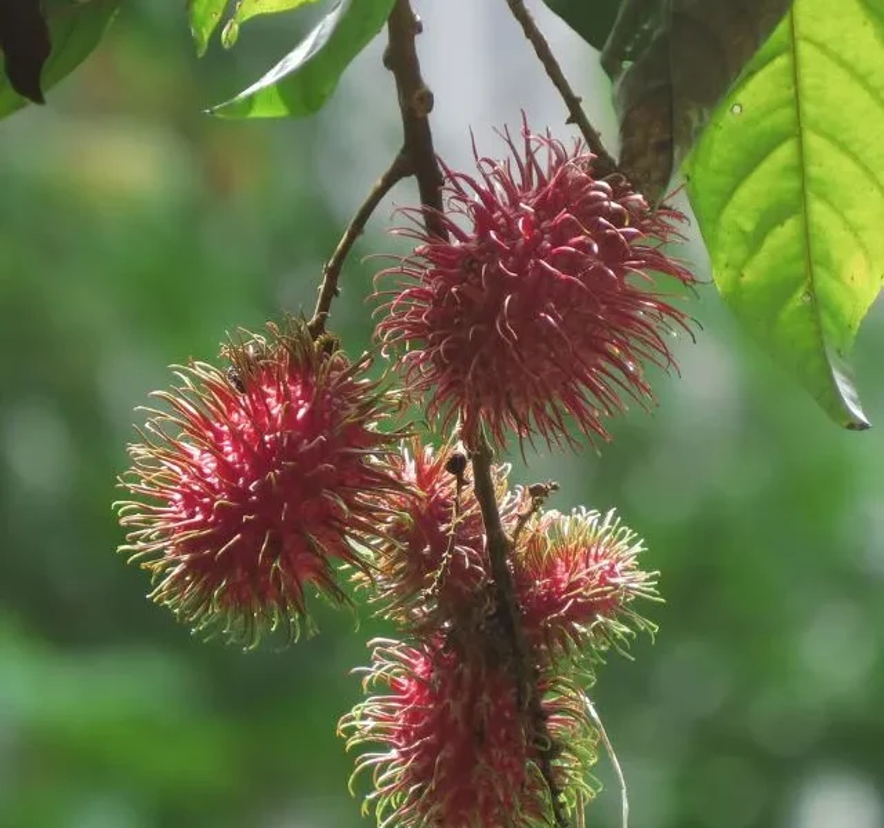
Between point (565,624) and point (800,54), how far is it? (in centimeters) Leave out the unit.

12.2

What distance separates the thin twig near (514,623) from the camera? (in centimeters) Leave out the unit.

41.0

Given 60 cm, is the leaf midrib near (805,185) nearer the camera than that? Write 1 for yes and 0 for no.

1

